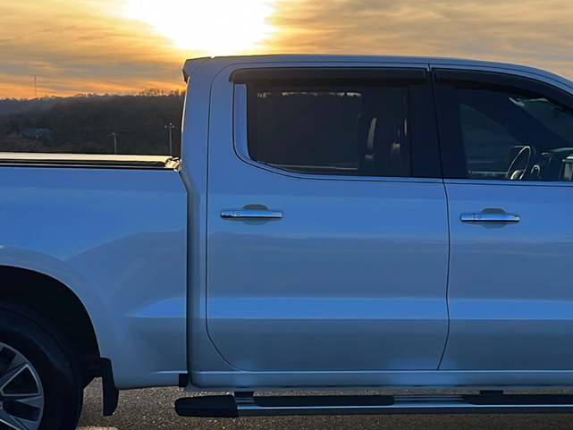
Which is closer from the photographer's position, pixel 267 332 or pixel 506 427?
pixel 267 332

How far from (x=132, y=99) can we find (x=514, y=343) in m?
34.1

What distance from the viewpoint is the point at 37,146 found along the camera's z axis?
30675 millimetres

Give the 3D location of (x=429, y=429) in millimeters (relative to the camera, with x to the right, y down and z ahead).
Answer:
(821, 1231, 5731)

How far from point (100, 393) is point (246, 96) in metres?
2.67

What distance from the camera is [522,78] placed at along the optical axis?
5.07m

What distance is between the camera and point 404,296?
188 inches

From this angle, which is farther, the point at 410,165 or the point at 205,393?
the point at 205,393

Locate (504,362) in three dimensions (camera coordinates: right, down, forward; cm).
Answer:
(107, 72, 487)

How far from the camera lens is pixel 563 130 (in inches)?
201

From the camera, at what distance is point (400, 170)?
4914 millimetres

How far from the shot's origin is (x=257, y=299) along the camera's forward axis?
475cm

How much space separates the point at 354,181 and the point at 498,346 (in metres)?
1.06

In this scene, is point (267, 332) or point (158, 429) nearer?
point (267, 332)

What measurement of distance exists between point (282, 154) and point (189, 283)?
0.78 m

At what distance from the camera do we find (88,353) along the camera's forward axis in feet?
16.7

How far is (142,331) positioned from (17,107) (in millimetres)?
54941

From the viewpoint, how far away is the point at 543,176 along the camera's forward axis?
5068 millimetres

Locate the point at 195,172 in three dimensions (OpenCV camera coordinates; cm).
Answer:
(-43, -20, 481)

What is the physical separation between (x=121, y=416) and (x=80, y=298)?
1563 millimetres

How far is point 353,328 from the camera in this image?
476 cm
